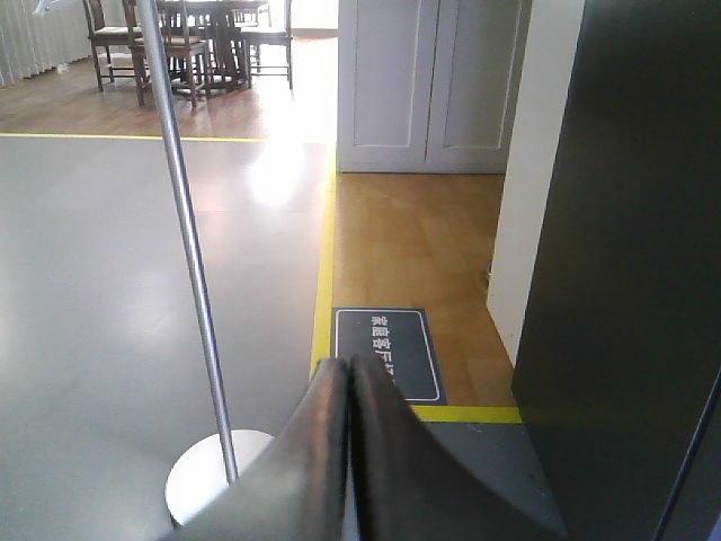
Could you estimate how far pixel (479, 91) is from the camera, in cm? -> 293.2 centimeters.
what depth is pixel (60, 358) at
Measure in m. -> 1.632 meters.
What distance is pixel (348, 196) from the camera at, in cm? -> 280.1 centimeters.
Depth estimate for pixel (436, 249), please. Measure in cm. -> 226.8 centimeters.
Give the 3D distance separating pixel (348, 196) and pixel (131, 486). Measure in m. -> 1.818 meters.
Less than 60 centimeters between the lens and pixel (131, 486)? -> No.
